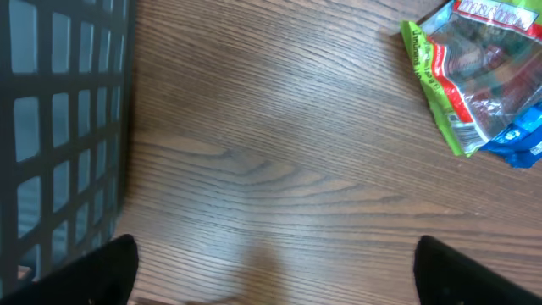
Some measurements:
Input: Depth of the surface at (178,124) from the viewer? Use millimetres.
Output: 258 mm
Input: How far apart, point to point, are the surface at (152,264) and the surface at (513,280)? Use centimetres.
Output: 40.2 cm
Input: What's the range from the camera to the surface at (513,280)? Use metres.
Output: 0.306 m
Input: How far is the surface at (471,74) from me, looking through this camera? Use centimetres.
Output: 22.1 cm
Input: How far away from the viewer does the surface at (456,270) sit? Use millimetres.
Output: 70 mm
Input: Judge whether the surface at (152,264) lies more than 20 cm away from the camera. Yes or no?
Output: yes
